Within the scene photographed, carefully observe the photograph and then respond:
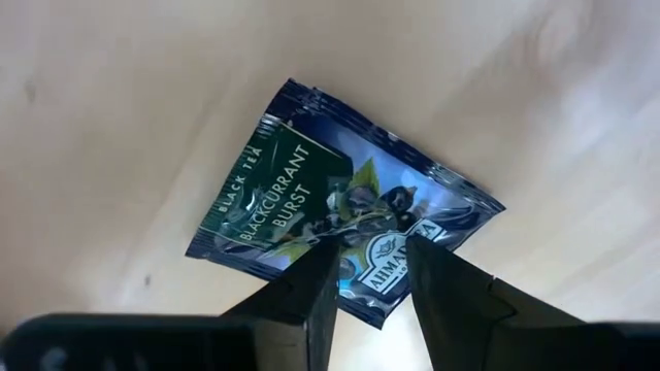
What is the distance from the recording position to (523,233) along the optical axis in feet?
0.34

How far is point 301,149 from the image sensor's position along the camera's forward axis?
0.09m

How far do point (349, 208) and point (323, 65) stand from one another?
0.04 m

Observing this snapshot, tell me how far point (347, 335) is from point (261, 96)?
0.10 meters

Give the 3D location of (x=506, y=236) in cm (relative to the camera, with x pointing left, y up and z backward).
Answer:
(-5.4, -1.5, -10.4)

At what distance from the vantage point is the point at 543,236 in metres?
0.10

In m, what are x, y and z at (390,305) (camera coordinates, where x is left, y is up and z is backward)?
(-0.021, -0.042, -0.120)

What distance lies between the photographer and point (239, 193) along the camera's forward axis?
93 mm

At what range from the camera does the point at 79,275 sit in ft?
0.34

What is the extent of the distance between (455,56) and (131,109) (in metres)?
0.07

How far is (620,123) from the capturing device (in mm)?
84

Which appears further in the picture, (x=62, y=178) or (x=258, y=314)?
(x=62, y=178)

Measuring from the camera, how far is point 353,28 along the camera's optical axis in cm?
7.0

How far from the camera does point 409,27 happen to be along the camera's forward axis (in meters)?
0.07

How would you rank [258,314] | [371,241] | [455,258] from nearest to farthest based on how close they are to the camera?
[258,314] → [455,258] → [371,241]

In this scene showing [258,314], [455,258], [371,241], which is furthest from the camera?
[371,241]

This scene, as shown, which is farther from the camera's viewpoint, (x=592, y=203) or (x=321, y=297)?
(x=592, y=203)

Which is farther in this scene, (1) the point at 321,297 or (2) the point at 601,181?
(2) the point at 601,181

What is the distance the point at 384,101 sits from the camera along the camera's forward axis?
0.261 ft

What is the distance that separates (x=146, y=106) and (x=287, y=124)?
0.106 ft

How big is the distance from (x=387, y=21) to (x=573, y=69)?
0.150 ft

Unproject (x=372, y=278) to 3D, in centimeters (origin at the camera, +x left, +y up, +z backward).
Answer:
(-1.3, -3.0, -11.2)

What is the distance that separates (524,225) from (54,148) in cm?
13.0
